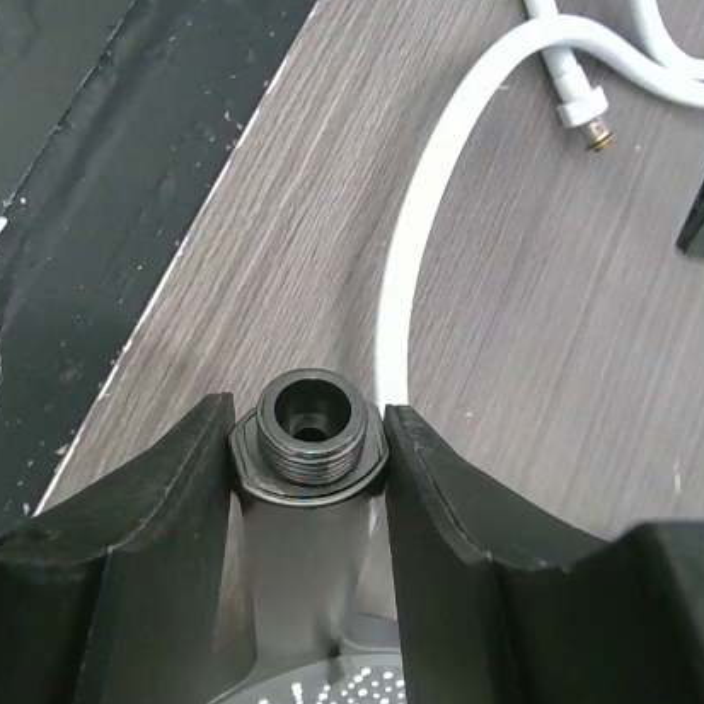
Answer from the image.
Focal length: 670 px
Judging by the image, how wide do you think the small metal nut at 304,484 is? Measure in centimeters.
The physical width of the small metal nut at 304,484 comes out to 3.0 cm.
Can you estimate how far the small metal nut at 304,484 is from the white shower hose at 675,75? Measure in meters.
The white shower hose at 675,75 and the small metal nut at 304,484 sit about 0.394 m from each other.
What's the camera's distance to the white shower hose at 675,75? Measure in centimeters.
The camera sees the white shower hose at 675,75 at a depth of 39.7 cm.
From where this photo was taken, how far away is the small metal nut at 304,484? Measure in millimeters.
The distance from the camera to the small metal nut at 304,484 is 126 mm.
